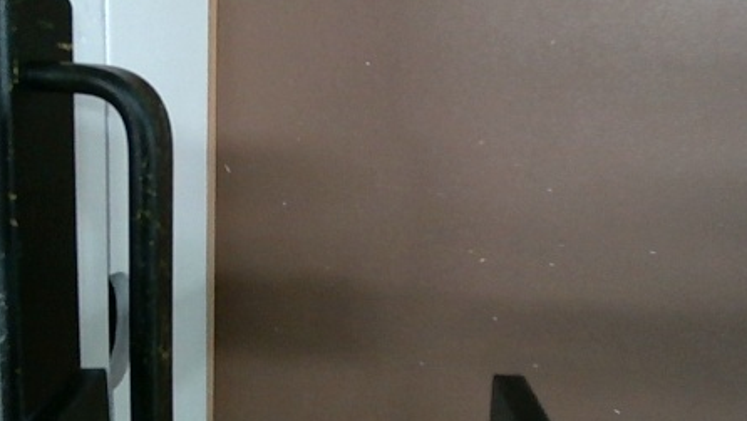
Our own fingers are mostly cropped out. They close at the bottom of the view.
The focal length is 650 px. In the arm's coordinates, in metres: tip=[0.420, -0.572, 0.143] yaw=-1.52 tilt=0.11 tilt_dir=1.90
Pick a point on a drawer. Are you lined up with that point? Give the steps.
Drawer: pixel (161, 212)
Spot straight below the gripper: (354, 255)
Gap right in the picture ≈ -0.032 m
Gap up in the picture ≈ 0.053 m
Picture right, in the arm's axes = (cos(yaw), sin(yaw)) = (cos(-1.52), sin(-1.52)) = (0.051, -0.999)
Picture up, in the arm's axes = (-sin(yaw), cos(yaw)) = (0.999, 0.051)
Move = gap right × picture right + gap up × picture up = -0.032 × (0.051, -0.999) + 0.053 × (0.999, 0.051) = (0.051, 0.035) m
Target = tip + move = (0.420, -0.572) + (0.051, 0.035) = (0.471, -0.537) m
Distance to move = √(0.051² + 0.035²) = 0.062 m
Lined up (within 0.02 m)? 0.062 ≥ 0.02, so no
